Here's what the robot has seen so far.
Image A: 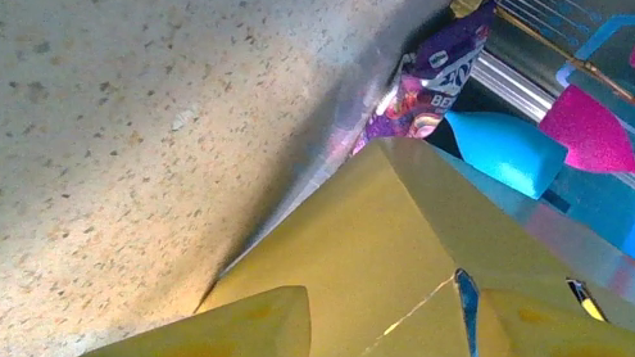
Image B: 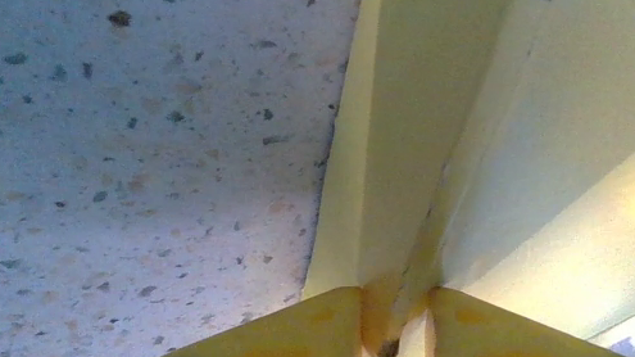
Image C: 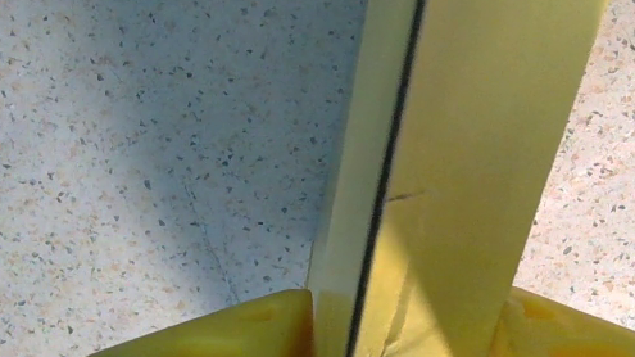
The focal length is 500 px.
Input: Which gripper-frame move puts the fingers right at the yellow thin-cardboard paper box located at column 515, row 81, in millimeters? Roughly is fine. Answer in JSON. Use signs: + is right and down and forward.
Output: {"right_mm": 15, "down_mm": -50, "forward_mm": -10}
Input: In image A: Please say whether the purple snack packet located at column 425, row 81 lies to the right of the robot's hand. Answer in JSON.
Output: {"estimate": true}
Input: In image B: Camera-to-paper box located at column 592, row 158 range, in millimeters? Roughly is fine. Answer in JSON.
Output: {"estimate_mm": 92}
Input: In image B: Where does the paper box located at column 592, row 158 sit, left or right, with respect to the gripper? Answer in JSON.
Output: {"estimate": "right"}
